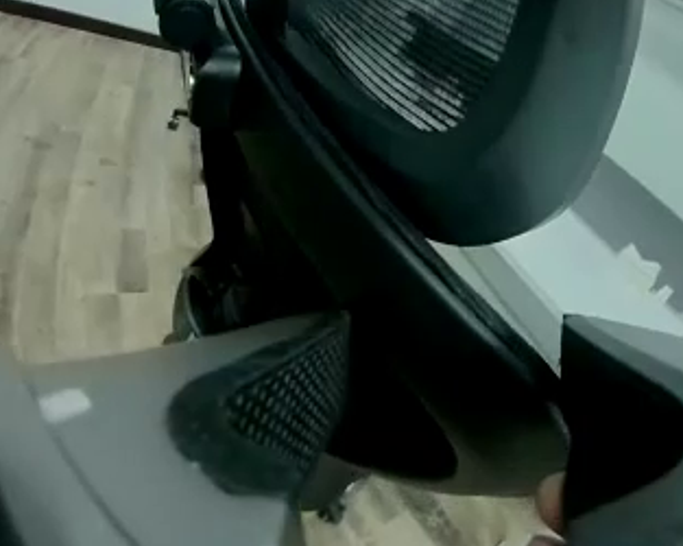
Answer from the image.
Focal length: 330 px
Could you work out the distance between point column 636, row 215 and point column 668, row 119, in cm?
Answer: 58.1 cm
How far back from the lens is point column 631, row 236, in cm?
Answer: 99.0 cm
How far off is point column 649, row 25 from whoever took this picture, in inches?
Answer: 32.3 in
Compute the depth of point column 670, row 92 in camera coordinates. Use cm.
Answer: 85.9 cm
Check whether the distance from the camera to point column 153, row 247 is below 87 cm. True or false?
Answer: False
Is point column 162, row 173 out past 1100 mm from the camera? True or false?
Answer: True
